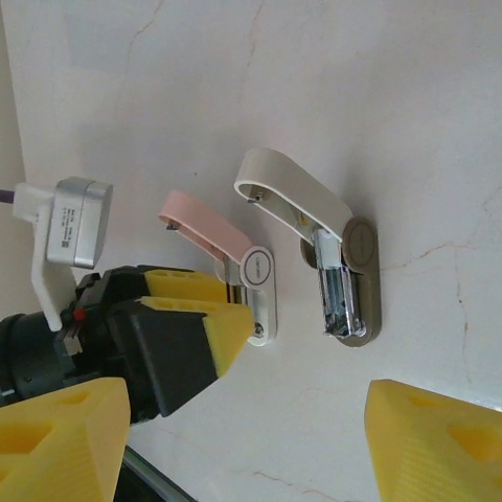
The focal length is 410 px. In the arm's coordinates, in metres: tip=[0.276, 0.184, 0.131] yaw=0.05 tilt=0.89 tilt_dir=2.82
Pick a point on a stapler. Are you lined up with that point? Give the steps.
Stapler: pixel (340, 241)
Going straight down, the gripper lands at: (461, 299)
Offset right in the picture ≈ -0.044 m
Offset up in the picture ≈ 0.022 m
Picture right, in the arm's axes = (cos(yaw), sin(yaw)) = (cos(0.05), sin(0.05)) = (0.999, 0.050)
Picture up, in the arm's axes = (-sin(yaw), cos(yaw)) = (-0.050, 0.999)
Move = offset right * picture right + offset up * picture up = -0.044 * (0.999, 0.050) + 0.022 * (-0.050, 0.999) = (-0.045, 0.020) m
Target = tip + move = (0.276, 0.184) + (-0.045, 0.020) = (0.231, 0.204) m
Distance to move = sqrt((-0.045)^2 + 0.020^2) = 0.049 m
Lined up (within 0.02 m)? 0.049 >= 0.02, so no
